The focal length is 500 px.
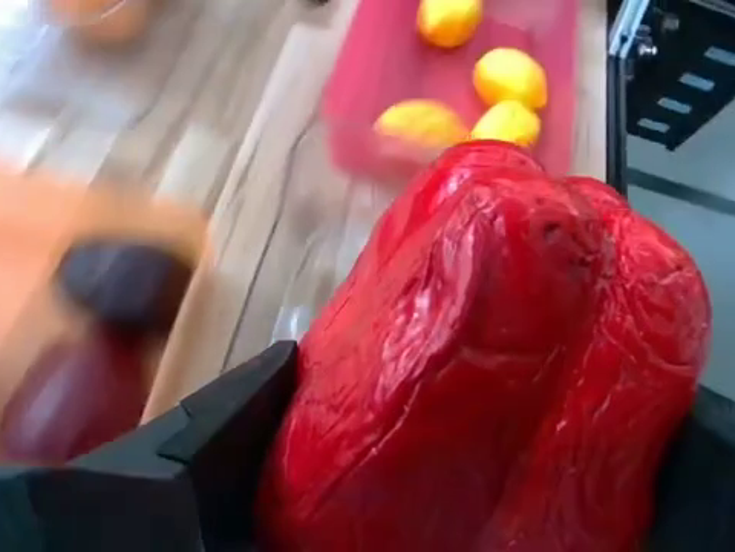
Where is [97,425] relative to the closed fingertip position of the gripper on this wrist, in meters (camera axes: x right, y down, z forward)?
(-0.153, 0.056, 0.149)

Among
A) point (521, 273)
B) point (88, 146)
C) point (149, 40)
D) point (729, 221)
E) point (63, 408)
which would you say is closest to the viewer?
point (521, 273)

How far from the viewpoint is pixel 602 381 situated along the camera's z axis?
0.065 m

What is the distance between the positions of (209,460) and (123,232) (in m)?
0.300

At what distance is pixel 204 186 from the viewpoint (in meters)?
0.385

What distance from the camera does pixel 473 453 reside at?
64 millimetres

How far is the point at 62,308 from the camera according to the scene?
0.334 metres

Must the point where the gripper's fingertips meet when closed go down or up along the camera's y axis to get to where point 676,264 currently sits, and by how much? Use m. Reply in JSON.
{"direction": "up", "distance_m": 0.022}

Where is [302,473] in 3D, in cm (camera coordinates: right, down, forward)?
(-0.9, 2.8, 7.0)

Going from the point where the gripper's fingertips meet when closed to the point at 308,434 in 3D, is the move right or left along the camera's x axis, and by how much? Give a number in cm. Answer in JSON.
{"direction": "left", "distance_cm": 2.6}

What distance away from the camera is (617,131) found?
0.480 metres

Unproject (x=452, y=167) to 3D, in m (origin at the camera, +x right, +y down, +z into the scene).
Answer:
(0.014, -0.017, 0.079)

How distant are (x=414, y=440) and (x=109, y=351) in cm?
26.3

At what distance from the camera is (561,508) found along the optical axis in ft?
0.211

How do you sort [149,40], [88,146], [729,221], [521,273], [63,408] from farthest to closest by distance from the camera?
[729,221], [149,40], [88,146], [63,408], [521,273]

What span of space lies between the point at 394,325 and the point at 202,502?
0.033m

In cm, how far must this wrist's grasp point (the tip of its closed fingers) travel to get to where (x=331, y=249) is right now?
27.9

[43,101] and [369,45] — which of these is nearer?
[43,101]

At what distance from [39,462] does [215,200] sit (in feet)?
0.673

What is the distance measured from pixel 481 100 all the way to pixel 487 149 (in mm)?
413

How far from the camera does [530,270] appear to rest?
0.063 metres

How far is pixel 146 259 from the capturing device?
0.295 meters

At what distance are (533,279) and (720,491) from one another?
0.125ft

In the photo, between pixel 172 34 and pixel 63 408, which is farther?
pixel 172 34

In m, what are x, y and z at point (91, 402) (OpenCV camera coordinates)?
(-0.140, 0.064, 0.260)

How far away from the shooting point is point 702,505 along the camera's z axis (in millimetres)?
66
